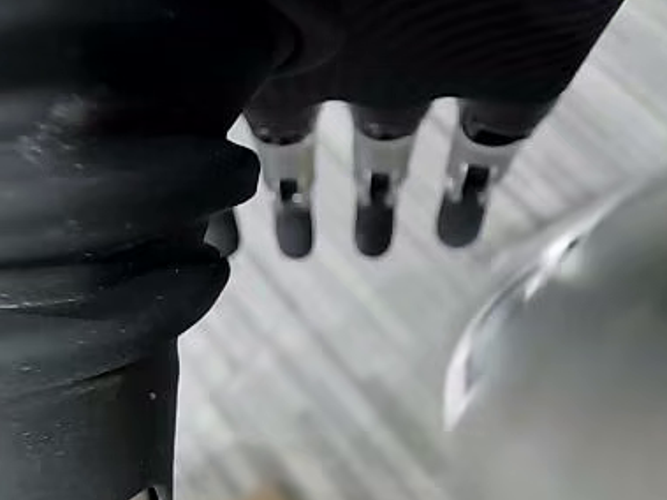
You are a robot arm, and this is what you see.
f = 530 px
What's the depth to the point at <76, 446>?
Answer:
2.4 inches
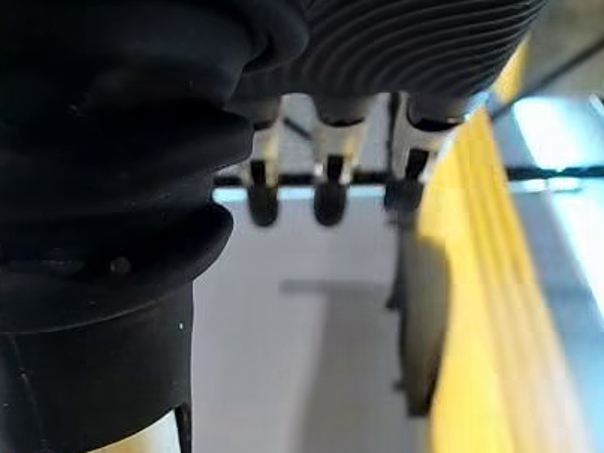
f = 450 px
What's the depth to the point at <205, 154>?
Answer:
2.5 inches
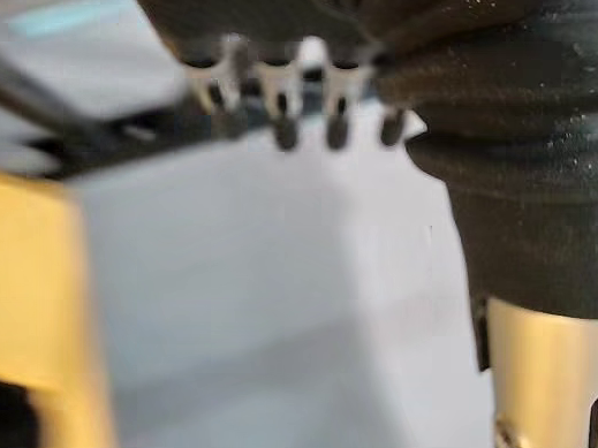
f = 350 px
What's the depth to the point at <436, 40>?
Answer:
2.5 inches
